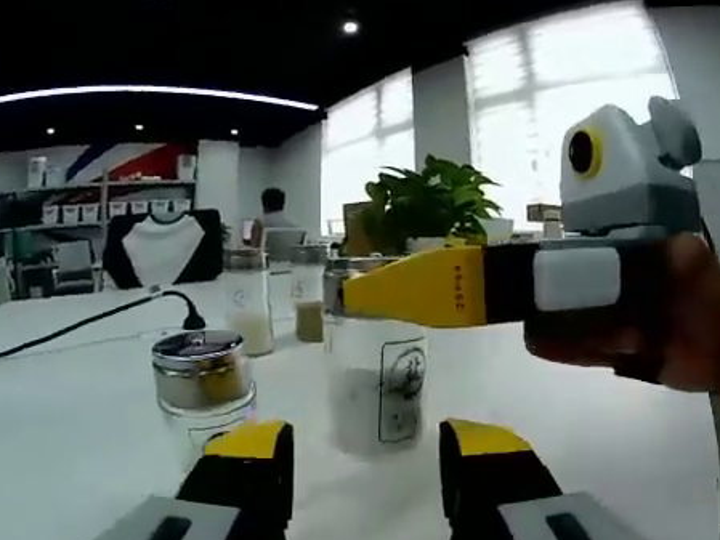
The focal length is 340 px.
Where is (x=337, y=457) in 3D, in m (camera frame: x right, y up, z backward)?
(-0.014, -0.114, -0.182)

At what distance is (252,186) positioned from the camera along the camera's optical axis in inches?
206.52

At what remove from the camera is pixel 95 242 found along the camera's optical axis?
3626mm

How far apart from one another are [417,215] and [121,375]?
775mm

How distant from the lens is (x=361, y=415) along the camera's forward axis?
4.82 inches

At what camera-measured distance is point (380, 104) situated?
11.202 ft

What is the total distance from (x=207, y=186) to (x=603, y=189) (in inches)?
209.63

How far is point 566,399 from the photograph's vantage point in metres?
0.226

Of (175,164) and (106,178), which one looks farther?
(175,164)

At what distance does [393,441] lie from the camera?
12.8 centimetres

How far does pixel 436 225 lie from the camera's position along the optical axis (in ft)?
2.873

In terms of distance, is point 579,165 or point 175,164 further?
point 175,164

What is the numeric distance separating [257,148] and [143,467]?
5.823m

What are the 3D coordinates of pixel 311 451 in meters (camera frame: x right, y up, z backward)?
(-0.031, -0.114, -0.189)

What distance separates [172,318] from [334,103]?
4171mm

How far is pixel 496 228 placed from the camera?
1279 mm

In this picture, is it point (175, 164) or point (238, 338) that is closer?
point (238, 338)

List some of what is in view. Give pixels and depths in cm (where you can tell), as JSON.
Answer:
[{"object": "bottle", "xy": [379, 383], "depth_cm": 12.1}, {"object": "squat jar", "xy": [202, 383], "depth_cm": 11.5}, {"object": "white table", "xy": [7, 439]}]
